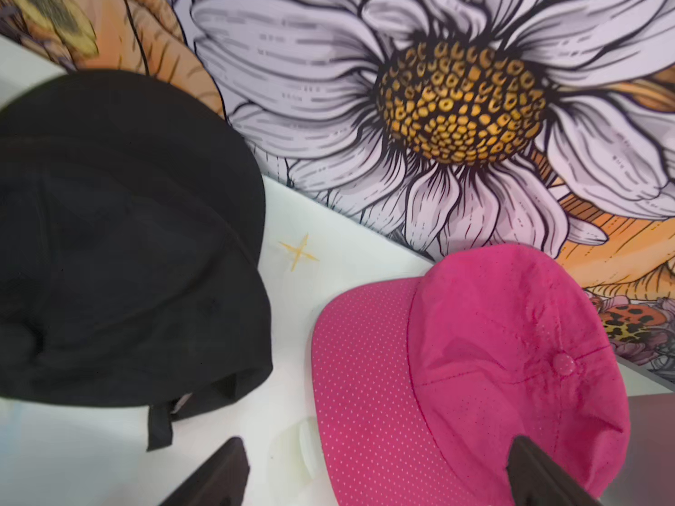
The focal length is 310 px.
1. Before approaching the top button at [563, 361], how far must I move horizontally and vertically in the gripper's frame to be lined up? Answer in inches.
It's 5.3 inches right and 2.6 inches down.
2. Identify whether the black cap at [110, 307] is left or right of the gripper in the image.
Confirmed: left.
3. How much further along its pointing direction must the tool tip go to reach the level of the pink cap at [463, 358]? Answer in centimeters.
11.6 centimeters along the approach axis.
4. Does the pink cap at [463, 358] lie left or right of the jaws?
That's right.
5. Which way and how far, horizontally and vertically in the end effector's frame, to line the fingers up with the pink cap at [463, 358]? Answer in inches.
Go 2.5 inches right and 2.7 inches down.
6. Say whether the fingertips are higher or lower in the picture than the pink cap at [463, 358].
The fingertips are lower in the picture.
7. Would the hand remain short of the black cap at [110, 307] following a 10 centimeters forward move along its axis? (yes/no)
No
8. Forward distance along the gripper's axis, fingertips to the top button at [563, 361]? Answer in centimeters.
Roughly 11.1 centimeters ahead of the tips.
